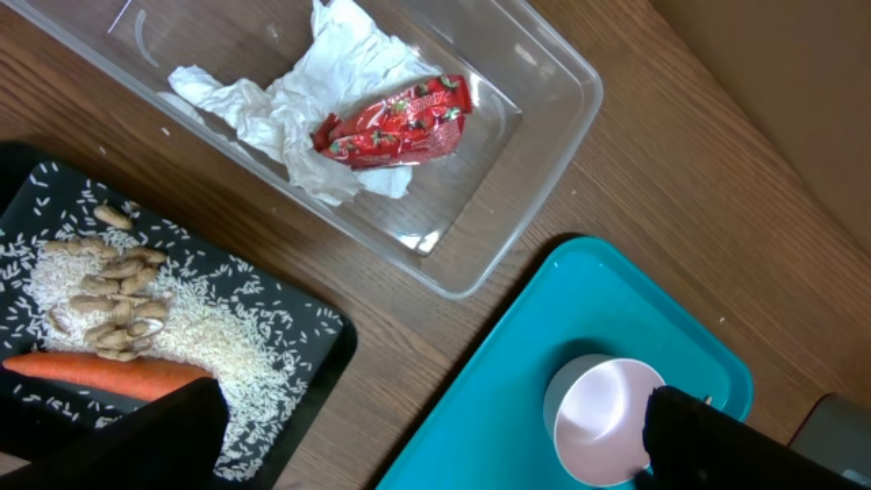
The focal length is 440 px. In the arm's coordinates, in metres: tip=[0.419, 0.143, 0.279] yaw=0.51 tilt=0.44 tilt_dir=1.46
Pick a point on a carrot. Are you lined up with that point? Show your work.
Carrot: pixel (146, 379)
Where the gripper would land: (346, 253)
Offset right in the picture ≈ -0.147 m
Offset up in the picture ≈ -0.087 m
Picture right, in the arm's axes = (cos(yaw), sin(yaw)) = (cos(0.51), sin(0.51)) = (0.873, 0.488)
Picture up, in the arm's axes = (-sin(yaw), cos(yaw)) = (-0.488, 0.873)
Move = offset right · picture right + offset up · picture up = -0.147 · (0.873, 0.488) + (-0.087) · (-0.488, 0.873) = (-0.086, -0.148) m
Target = tip + move = (0.419, 0.143) + (-0.086, -0.148) = (0.333, -0.005) m
Length of the move = √((-0.086)² + (-0.148)²) = 0.171 m
Lined up (within 0.02 m)? 0.171 ≥ 0.02, so no
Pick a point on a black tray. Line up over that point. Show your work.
Black tray: pixel (44, 429)
Where the gripper would land: (346, 253)
Offset right in the picture ≈ -0.220 m
Offset up in the picture ≈ -0.125 m
Picture right, in the arm's axes = (cos(yaw), sin(yaw)) = (cos(0.51), sin(0.51)) = (0.873, 0.488)
Picture up, in the arm's axes = (-sin(yaw), cos(yaw)) = (-0.488, 0.873)
Move = offset right · picture right + offset up · picture up = -0.220 · (0.873, 0.488) + (-0.125) · (-0.488, 0.873) = (-0.131, -0.216) m
Target = tip + move = (0.419, 0.143) + (-0.131, -0.216) = (0.288, -0.073) m
Length of the move = √((-0.131)² + (-0.216)²) = 0.253 m
Lined up to begin with (within 0.02 m)? 0.253 ≥ 0.02, so no
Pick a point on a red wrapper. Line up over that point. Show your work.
Red wrapper: pixel (403, 131)
Where the gripper would land: (346, 253)
Offset right in the picture ≈ 0.036 m
Offset up in the picture ≈ 0.092 m
Picture right, in the arm's axes = (cos(yaw), sin(yaw)) = (cos(0.51), sin(0.51)) = (0.873, 0.488)
Picture up, in the arm's axes = (-sin(yaw), cos(yaw)) = (-0.488, 0.873)
Move = offset right · picture right + offset up · picture up = 0.036 · (0.873, 0.488) + 0.092 · (-0.488, 0.873) = (-0.013, 0.098) m
Target = tip + move = (0.419, 0.143) + (-0.013, 0.098) = (0.406, 0.241) m
Length of the move = √((-0.013)² + 0.098²) = 0.099 m
Lined up to begin with (within 0.02 m)? 0.099 ≥ 0.02, so no
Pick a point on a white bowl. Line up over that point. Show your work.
White bowl: pixel (603, 385)
Where the gripper would land: (346, 253)
Offset right in the picture ≈ 0.236 m
Offset up in the picture ≈ -0.129 m
Picture right, in the arm's axes = (cos(yaw), sin(yaw)) = (cos(0.51), sin(0.51)) = (0.873, 0.488)
Picture up, in the arm's axes = (-sin(yaw), cos(yaw)) = (-0.488, 0.873)
Move = offset right · picture right + offset up · picture up = 0.236 · (0.873, 0.488) + (-0.129) · (-0.488, 0.873) = (0.269, 0.003) m
Target = tip + move = (0.419, 0.143) + (0.269, 0.003) = (0.688, 0.146) m
Length of the move = √(0.269² + 0.003²) = 0.269 m
Lined up to begin with (within 0.02 m)? 0.269 ≥ 0.02, so no
